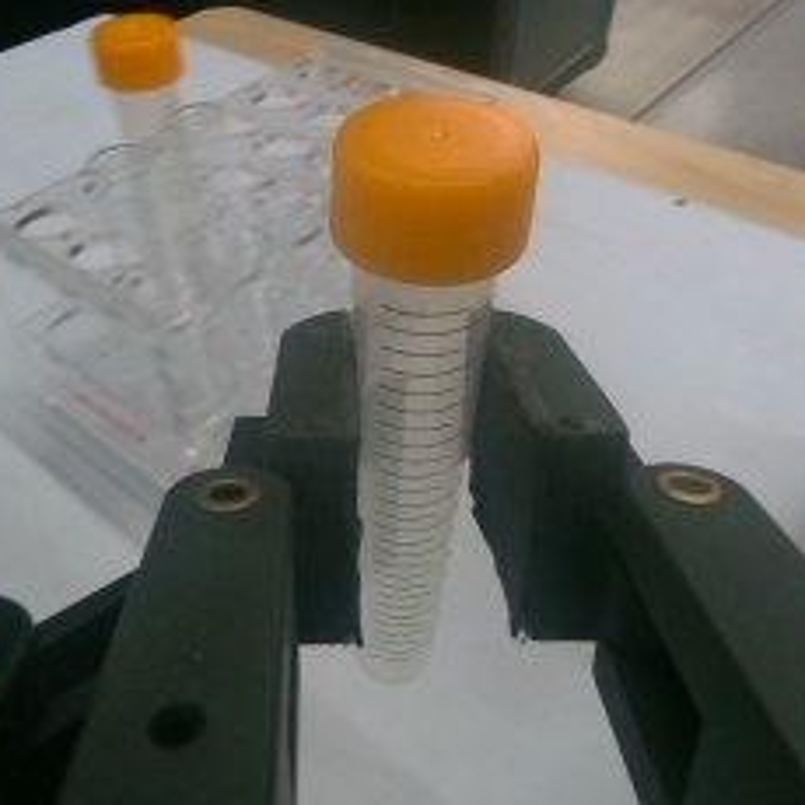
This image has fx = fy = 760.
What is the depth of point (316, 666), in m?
0.195
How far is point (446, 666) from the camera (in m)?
0.194
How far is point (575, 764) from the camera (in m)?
0.177
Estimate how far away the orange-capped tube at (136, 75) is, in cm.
17.3
